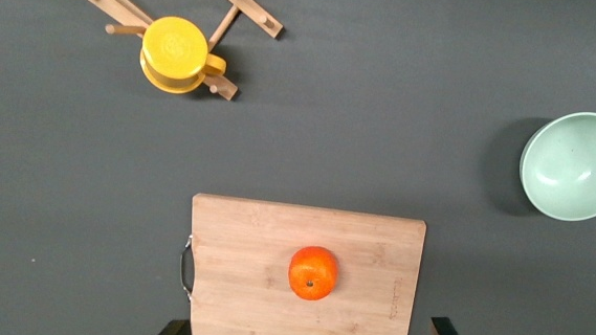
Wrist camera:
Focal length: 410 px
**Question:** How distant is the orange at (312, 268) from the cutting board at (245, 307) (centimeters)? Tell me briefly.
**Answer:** I get 15 centimetres.

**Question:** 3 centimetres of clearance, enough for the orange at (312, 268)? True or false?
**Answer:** false

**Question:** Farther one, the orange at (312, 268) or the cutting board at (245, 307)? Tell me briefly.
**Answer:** That's the cutting board.

